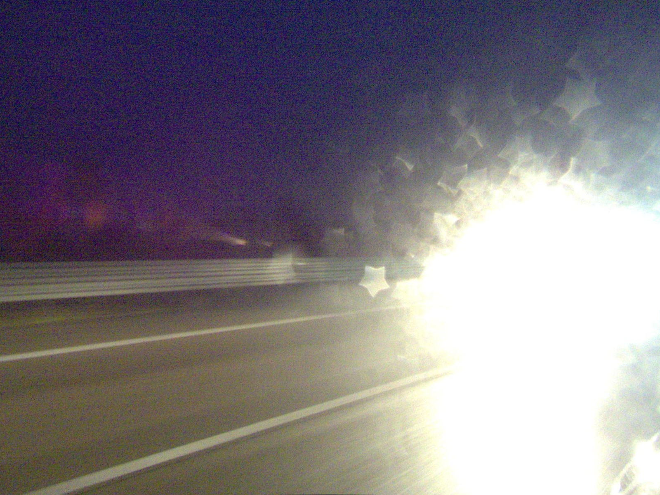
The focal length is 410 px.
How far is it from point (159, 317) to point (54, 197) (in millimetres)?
47019

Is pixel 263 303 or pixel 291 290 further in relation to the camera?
pixel 291 290

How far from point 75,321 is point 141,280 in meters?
1.59

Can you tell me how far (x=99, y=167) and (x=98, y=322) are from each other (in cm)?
5035

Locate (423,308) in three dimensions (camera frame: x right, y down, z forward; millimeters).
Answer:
(2219, 1390, 9671)

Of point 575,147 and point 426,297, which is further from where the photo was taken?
point 426,297

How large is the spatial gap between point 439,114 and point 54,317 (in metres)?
9.28

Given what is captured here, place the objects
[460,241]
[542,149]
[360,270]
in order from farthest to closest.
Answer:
[460,241], [360,270], [542,149]

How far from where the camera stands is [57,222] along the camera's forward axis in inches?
1858

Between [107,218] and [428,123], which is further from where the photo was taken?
[107,218]

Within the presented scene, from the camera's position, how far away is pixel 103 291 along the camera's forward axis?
9.04 meters

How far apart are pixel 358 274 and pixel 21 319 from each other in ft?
30.0

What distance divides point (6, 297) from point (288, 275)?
657 centimetres

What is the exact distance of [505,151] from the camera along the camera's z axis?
2762mm

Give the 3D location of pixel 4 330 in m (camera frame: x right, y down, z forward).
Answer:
(-5.74, 1.41, 7.23)

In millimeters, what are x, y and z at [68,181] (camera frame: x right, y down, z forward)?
(-31742, -7704, 49557)

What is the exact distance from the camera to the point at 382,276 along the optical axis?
14729mm

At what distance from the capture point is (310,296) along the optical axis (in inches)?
467

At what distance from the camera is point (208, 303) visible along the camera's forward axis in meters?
10.1

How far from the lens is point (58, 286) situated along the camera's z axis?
8.51m

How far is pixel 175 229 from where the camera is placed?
64423 millimetres

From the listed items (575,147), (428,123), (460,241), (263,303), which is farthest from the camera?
(460,241)

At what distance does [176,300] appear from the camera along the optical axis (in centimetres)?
1002
